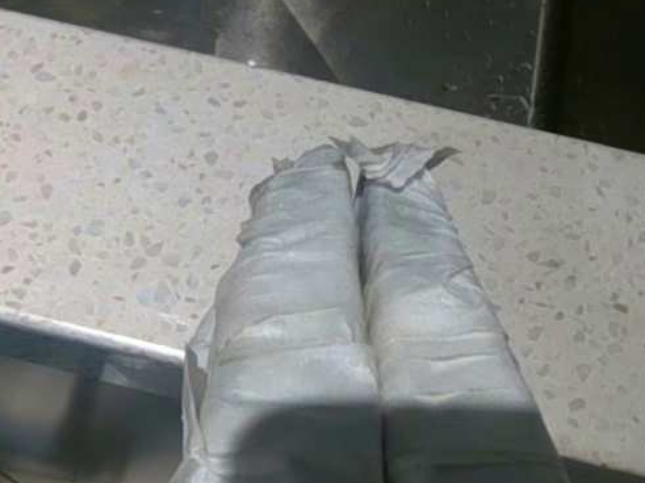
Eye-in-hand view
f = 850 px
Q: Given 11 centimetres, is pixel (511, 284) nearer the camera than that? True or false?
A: false
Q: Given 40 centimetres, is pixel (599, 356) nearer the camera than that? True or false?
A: true
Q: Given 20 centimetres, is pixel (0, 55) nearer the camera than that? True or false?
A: false
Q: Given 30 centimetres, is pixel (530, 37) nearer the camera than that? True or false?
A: false
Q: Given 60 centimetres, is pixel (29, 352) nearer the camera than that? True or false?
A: true
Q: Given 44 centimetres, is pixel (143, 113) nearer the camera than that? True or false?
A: true
